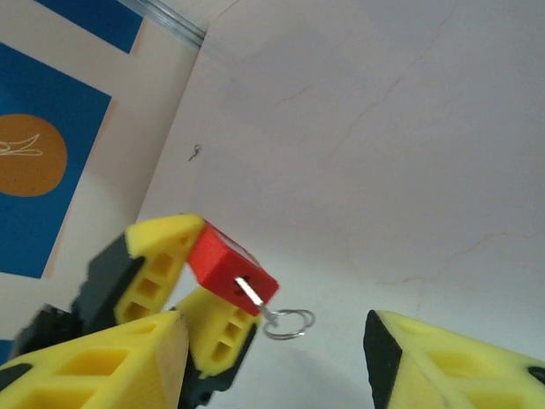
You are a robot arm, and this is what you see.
Estimate the camera's range to the point at (454, 379). Tell me briefly.
Answer:
Depth: 6.0 centimetres.
I'd like the distance from the camera to the point at (302, 42). Tell me briefly.
Answer:
Approximately 46.3 centimetres.
Between the point at (352, 176) and the point at (460, 81), which is further from where the shot was taken? Answer in a sentence.
Answer:
The point at (352, 176) is the farther one.
Using depth, how far is the point at (97, 348) from the point at (454, 379)? Tell me briefly.
Answer:
About 6.9 centimetres apart.
depth from camera for the point at (458, 178)
Tell me briefly.
Answer:
23.9 centimetres from the camera.
Please tell me the depth of the point at (97, 348) as seen from the camera. Tell me briefly.
Answer:
7.1 centimetres.
Give me the depth of the point at (109, 18). Answer in a sentence.
Answer:
The depth is 75.6 centimetres.
How distant is the point at (458, 178) from the point at (352, 176)? Answer in a sentence.
Answer:
It's about 9.6 centimetres.
